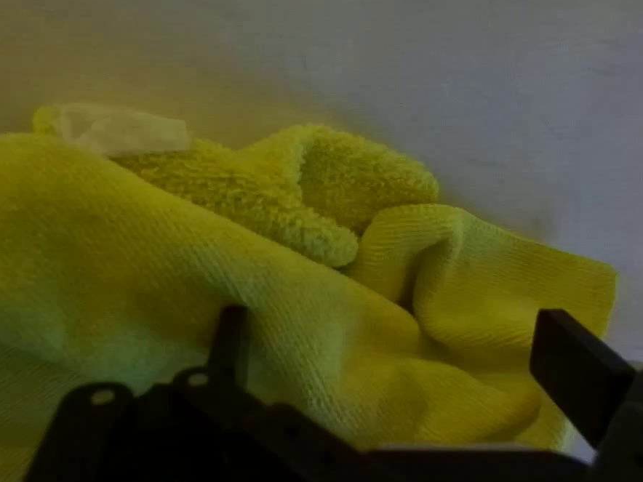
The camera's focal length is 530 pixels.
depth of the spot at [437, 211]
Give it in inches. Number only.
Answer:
7.7
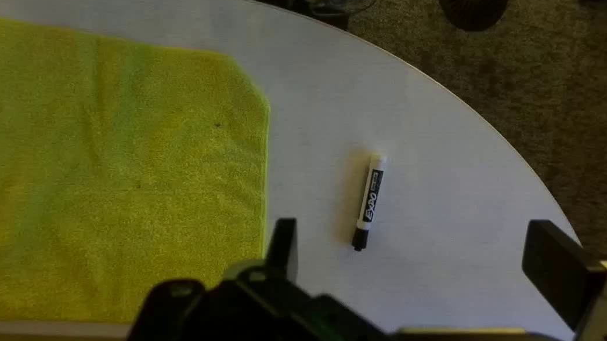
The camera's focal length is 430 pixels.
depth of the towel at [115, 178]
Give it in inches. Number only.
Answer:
19.1
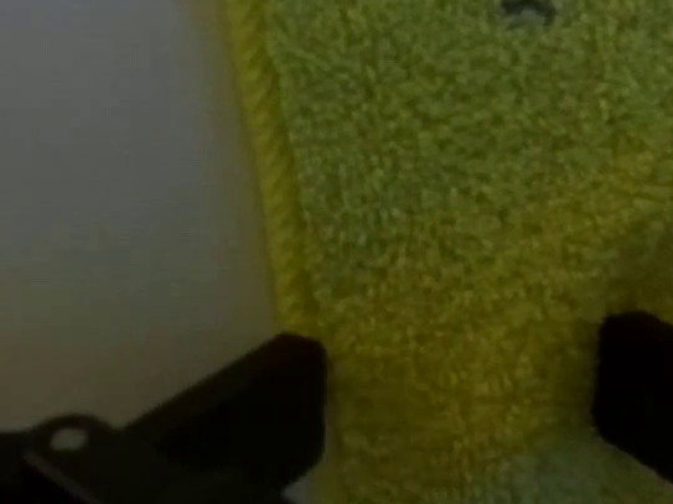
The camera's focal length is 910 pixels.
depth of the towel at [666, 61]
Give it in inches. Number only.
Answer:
5.9
